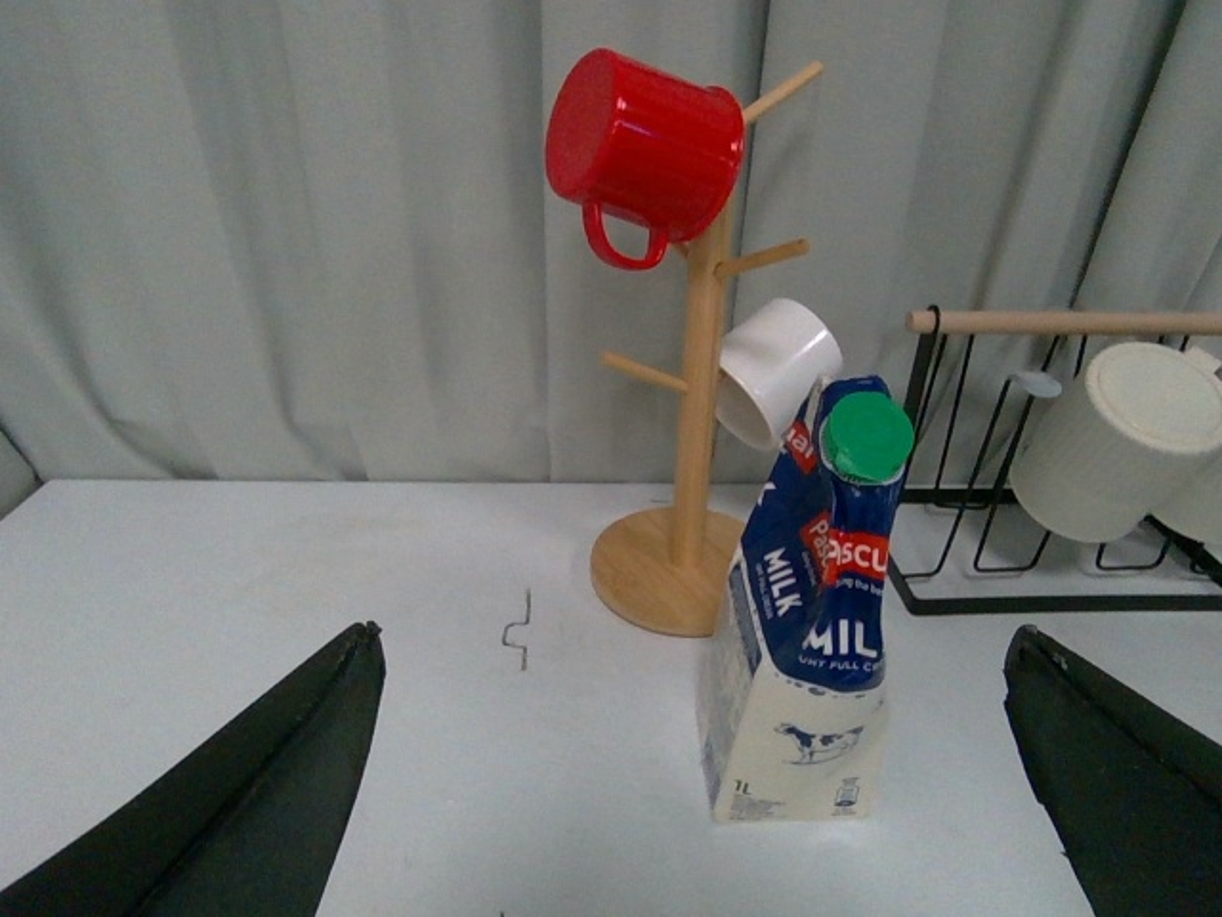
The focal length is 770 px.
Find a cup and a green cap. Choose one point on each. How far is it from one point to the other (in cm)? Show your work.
Cup: at (642, 142), depth ≈ 31.7 cm
Green cap: at (867, 430), depth ≈ 25.9 cm
Difference in the image plane ≈ 14.4 cm
Depth difference = 31.7 - 25.9 = 5.8 cm
Total distance = √(difference in the image plane² + depth difference²) = √(14.4² + 5.8²) = 15.5 cm
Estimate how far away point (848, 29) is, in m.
0.410
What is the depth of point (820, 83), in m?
0.424
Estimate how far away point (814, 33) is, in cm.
41.0
